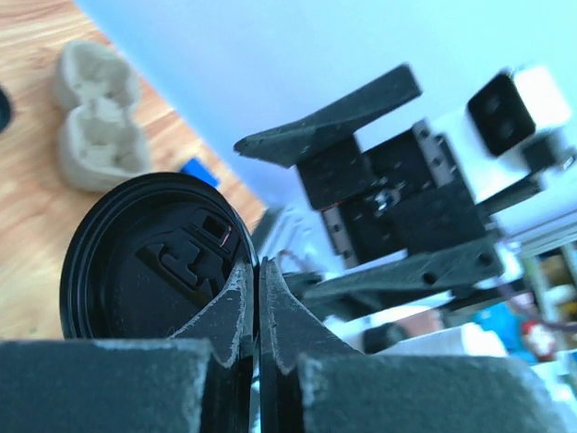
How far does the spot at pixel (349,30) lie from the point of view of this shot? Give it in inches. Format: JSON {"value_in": 25.4}
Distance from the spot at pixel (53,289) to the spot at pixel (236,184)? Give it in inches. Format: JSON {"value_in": 16.0}
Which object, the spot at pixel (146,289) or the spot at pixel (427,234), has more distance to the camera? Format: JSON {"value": "spot at pixel (427,234)"}
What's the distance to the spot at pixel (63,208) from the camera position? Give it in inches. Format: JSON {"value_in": 19.2}
